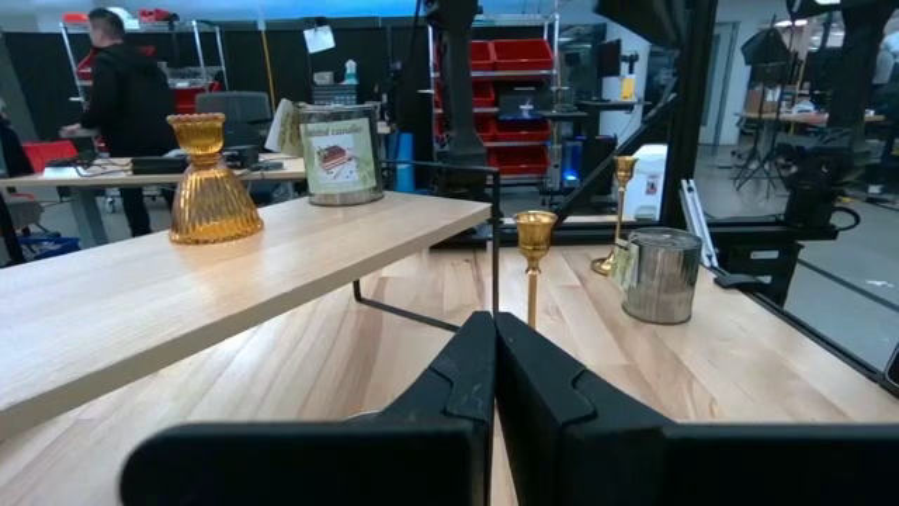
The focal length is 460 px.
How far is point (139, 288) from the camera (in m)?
0.258
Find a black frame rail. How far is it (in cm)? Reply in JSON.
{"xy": [495, 238], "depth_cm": 44.9}
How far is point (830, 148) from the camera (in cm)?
66.3
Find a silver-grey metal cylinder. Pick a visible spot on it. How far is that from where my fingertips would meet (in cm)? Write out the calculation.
Where the fingertips would meet: pixel (495, 337), depth ≈ 11.0 cm
Silver-grey metal cylinder: pixel (660, 293), depth ≈ 49.6 cm
Forward = object depth − fingertip depth = 49.6 − 11.0 = 38.6 cm
Right of the fingertips ≈ 21.7 cm
Down from the fingertips ≈ 2.0 cm
Total distance = √(forward² + right² + down²) = √(38.6² + 21.7² + 2.0²) = 44.3 cm
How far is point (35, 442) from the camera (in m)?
0.349
